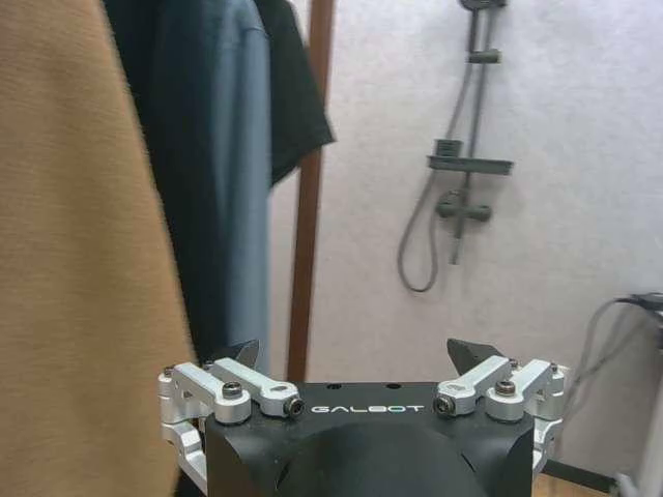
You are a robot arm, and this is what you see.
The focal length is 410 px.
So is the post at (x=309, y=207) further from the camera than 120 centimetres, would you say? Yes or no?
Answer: no
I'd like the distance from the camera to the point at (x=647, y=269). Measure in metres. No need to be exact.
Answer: ~1.35 metres
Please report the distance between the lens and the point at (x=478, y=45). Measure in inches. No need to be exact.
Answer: ~55 inches
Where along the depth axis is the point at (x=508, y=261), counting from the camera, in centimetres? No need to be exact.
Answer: ~149 centimetres
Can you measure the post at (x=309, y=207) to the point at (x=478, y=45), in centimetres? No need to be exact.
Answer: ~98 centimetres
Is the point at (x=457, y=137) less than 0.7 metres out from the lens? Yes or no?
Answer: no
